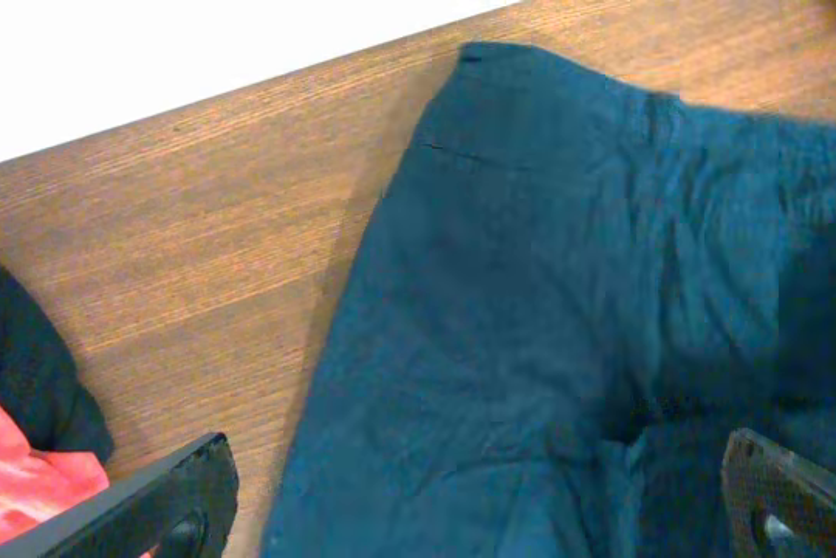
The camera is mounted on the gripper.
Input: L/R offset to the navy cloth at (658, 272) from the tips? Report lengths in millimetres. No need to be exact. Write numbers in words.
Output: right by one hundred thirty-three millimetres
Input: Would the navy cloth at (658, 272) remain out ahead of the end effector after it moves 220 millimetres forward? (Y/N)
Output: Y
